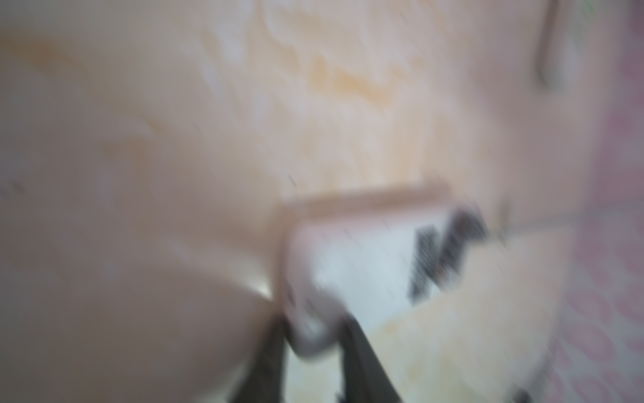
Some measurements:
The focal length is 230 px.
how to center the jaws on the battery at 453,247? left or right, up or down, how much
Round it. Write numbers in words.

right: eight centimetres, then up: one centimetre

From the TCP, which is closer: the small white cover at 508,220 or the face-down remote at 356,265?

the face-down remote

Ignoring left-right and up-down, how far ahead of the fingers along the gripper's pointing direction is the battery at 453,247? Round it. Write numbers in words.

four centimetres

